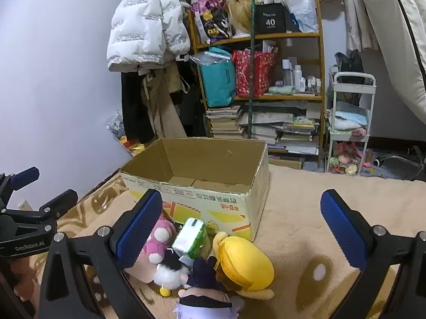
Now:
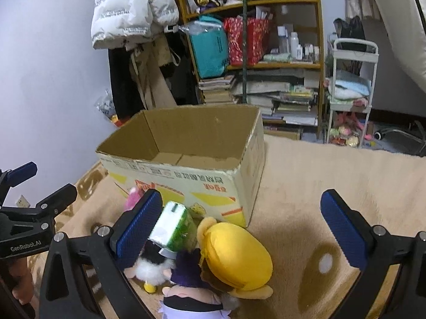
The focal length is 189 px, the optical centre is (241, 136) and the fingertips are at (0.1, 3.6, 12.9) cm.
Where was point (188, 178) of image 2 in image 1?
[207, 199]
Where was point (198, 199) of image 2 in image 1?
[213, 217]
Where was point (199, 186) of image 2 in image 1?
[216, 205]
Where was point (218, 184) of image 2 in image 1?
[232, 204]
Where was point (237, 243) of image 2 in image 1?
[246, 251]
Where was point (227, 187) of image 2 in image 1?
[240, 207]
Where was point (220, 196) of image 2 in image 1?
[233, 215]
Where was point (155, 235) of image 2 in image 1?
[177, 243]
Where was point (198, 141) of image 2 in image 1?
[211, 169]
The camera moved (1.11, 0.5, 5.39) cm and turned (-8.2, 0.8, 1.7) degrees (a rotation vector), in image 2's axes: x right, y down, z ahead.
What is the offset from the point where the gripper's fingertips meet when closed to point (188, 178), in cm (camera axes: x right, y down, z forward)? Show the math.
Same point in image 1: (207, 199)
Lens distortion: small
Corrected for the turn = (207, 199) rotated by (8.2, -0.8, -1.7) degrees = (207, 171)
Shift in x = 207 - 188 = 19 px
Pixels from centre = 207 - 241 = -34 px
Depth = (focal length · move right - pixels from centre · move ahead) / shift = (189 · 1.11 - (-34) · 5.39) / 19 = (209.79 - (-183.26)) / 19 = 393.05 / 19 = 20.7 cm
Right of the camera ≈ -6.1 cm
Down from the camera ≈ 4.9 cm
Offset = (right, down, depth) - fingertips = (-6.1, 4.9, 20.7) - (0.1, 3.6, 12.9) = (-6.2, 1.3, 7.8) cm
Between the fingers? no
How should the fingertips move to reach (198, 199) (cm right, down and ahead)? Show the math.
Same point in image 1: (213, 217)
Lens distortion: small
Corrected for the turn = (213, 217) rotated by (8.2, -0.8, -1.7) degrees = (214, 188)
Shift in x = 214 - 198 = 16 px
Pixels from centre = 214 - 241 = -27 px
Depth = (focal length · move right - pixels from centre · move ahead) / shift = (189 · 1.11 - (-27) · 5.39) / 16 = (209.79 - (-145.53)) / 16 = 355.32 / 16 = 22.2 cm
Right of the camera ≈ -5.4 cm
Down from the camera ≈ 7.9 cm
Offset = (right, down, depth) - fingertips = (-5.4, 7.9, 22.2) - (0.1, 3.6, 12.9) = (-5.5, 4.3, 9.3) cm
Between the fingers? no
